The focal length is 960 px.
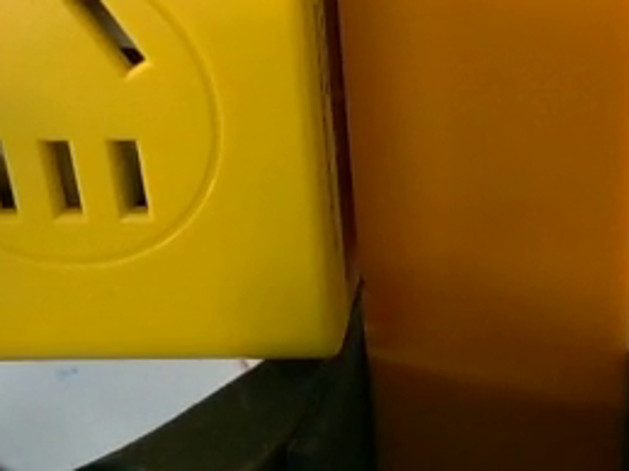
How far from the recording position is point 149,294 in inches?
3.93

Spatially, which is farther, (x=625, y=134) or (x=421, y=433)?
(x=421, y=433)

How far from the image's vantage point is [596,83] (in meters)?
0.092

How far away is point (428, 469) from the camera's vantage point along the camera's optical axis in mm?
118

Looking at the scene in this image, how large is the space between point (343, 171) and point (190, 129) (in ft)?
0.061

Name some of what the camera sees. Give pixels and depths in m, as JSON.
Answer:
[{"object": "orange block", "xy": [489, 74], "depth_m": 0.093}]

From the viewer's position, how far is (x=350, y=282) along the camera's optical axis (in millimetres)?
106

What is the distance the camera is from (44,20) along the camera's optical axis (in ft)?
0.291

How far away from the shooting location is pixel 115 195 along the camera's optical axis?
96 millimetres

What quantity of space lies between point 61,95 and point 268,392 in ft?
0.115

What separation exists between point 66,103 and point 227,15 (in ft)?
0.056

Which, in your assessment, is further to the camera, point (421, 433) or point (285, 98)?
point (421, 433)

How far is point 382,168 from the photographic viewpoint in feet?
0.328

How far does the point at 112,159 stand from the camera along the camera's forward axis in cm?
9.4

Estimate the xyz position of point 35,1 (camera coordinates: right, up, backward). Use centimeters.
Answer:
(-2.4, 2.0, -8.8)

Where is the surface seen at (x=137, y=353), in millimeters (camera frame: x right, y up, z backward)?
(-17, -12, -103)

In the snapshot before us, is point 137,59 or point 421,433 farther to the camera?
point 421,433
